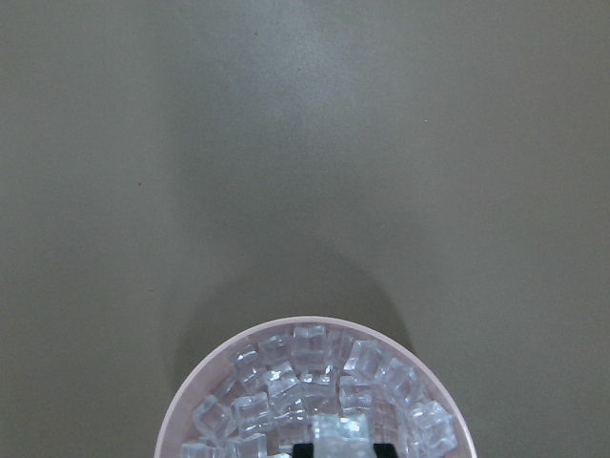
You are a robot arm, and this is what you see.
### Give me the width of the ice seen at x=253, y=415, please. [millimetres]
approx. 24 millimetres

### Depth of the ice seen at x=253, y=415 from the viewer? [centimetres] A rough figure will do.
approx. 31 centimetres

